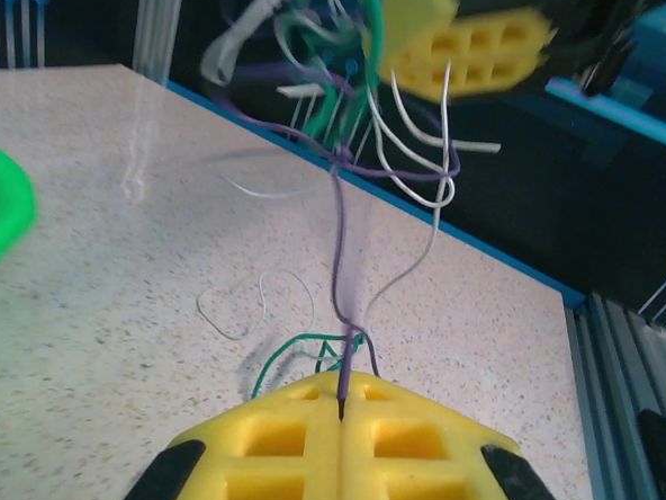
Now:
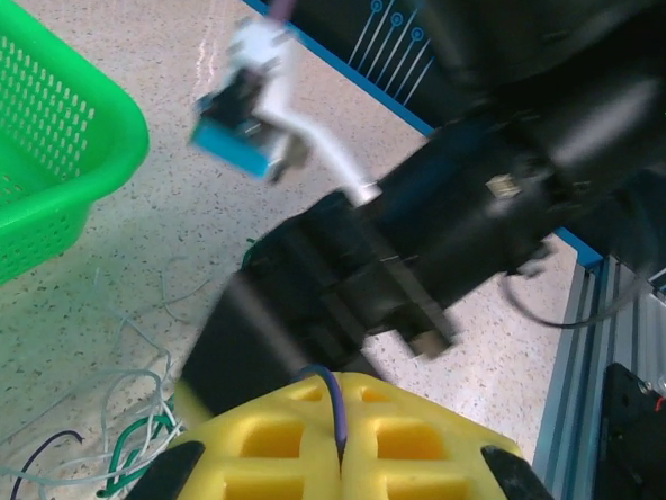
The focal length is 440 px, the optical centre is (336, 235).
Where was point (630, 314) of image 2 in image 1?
[636, 353]
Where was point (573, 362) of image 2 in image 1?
[599, 417]
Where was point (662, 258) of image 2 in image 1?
[644, 285]
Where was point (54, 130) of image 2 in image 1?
out of view
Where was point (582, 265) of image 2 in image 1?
[569, 307]
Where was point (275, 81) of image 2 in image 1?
moved
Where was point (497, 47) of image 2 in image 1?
moved
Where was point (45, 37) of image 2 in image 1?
out of view
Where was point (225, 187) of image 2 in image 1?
[158, 272]
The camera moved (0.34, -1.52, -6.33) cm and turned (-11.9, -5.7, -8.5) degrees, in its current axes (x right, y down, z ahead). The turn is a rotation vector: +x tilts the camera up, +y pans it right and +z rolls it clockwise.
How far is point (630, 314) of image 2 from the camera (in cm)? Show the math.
Match in image 1: (636, 353)
Lens distortion: small
Corrected for the turn = (636, 353) rotated by (11.9, 5.7, 8.5) degrees = (674, 311)
Disparity in x = 674 − 630 = 44 px
Pixels from centre = 674 − 336 = 338 px
Depth = (focal length × move right − pixels from centre × move ahead) / disparity = (440 × 0.34 − 338 × (-6.33)) / 44 = (149.6 − (-2139.54)) / 44 = 2289.14 / 44 = 52.0 cm
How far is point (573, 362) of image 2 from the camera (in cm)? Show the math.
Match in image 1: (599, 417)
Lens distortion: small
Corrected for the turn = (599, 417) rotated by (11.9, 5.7, 8.5) degrees = (617, 364)
Disparity in x = 617 − 573 = 44 px
Pixels from centre = 617 − 336 = 281 px
Depth = (focal length × move right − pixels from centre × move ahead) / disparity = (440 × 0.34 − 281 × (-6.33)) / 44 = (149.6 − (-1778.73)) / 44 = 1928.33 / 44 = 43.8 cm
